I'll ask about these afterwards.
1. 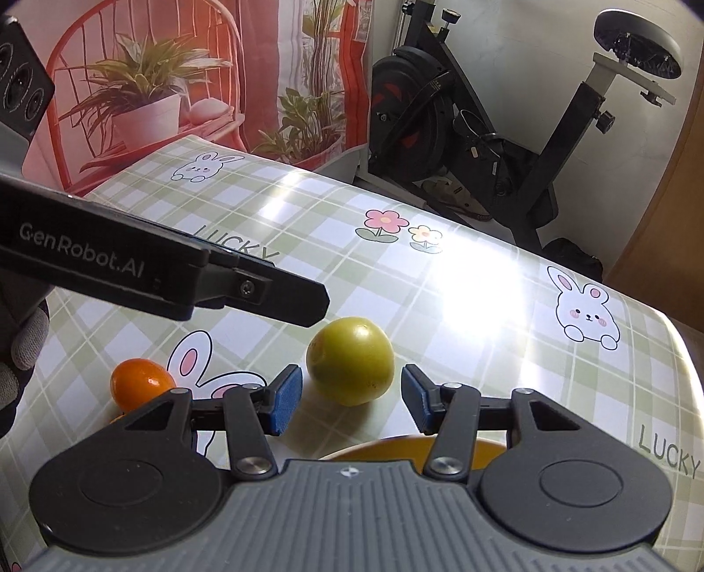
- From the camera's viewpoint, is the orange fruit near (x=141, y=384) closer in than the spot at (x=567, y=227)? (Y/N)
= Y.
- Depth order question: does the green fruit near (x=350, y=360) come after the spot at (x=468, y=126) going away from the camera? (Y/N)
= N.
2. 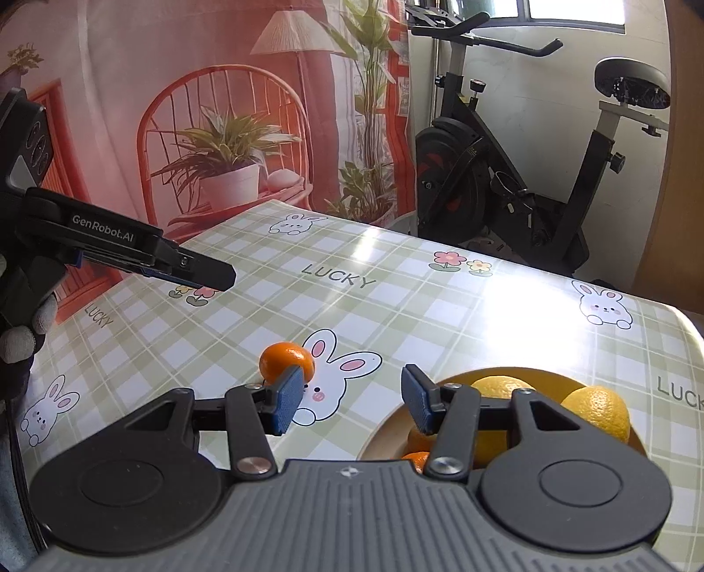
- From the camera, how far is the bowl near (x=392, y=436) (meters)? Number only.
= 0.187
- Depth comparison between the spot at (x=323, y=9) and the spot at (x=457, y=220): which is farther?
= spot at (x=457, y=220)
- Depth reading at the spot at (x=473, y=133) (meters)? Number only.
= 0.947
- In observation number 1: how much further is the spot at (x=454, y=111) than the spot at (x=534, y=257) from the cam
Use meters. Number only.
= 0.575
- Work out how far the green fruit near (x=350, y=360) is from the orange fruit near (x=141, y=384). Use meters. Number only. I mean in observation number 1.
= 0.113
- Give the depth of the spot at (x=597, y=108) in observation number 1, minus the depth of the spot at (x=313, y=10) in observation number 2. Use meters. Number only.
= -0.120
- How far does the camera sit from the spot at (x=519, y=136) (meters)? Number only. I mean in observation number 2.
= 1.054
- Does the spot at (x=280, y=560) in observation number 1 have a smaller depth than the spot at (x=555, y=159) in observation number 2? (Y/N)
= Y.
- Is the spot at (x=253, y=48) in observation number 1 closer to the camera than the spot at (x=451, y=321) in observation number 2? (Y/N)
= N.
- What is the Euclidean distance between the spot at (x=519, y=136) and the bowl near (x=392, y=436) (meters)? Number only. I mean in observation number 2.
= 1.276
